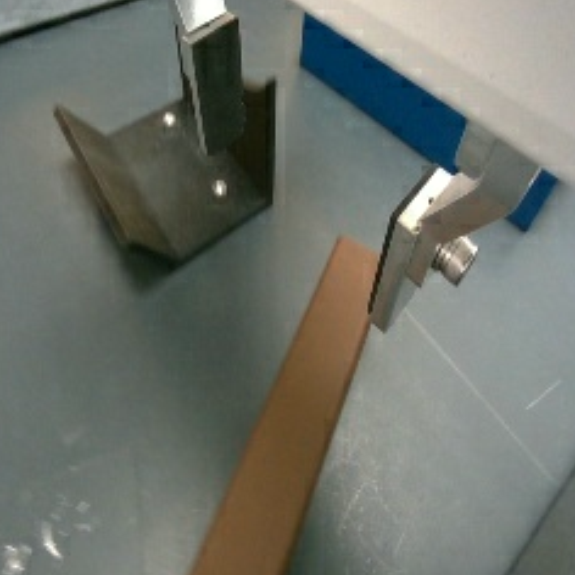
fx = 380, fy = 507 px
1. Given the spot at [300, 398] and the spot at [395, 225], return the one closer to the camera.
[A] the spot at [300, 398] [B] the spot at [395, 225]
B
2. how much farther is the spot at [564, 201] compared to the spot at [125, 181]
[A] 81 millimeters [B] 39 millimeters
B
3. Could you check if the spot at [476, 432] is closer to the camera than 100 millimeters?
[A] No [B] Yes
A
4. how far away is the spot at [271, 412] from the camera in this shot
[A] 100 millimeters [B] 155 millimeters [C] 368 millimeters [D] 239 millimeters
B
5. Find the depth of the spot at [118, 378].
[A] 407 millimeters [B] 208 millimeters
B
6. How far off is the spot at [118, 378] from the spot at [125, 181]?
[A] 59 millimeters [B] 107 millimeters
B
7. Please give distance of the spot at [564, 201] from the spot at [395, 225].
[A] 126 millimeters [B] 558 millimeters [C] 60 millimeters [D] 265 millimeters
D
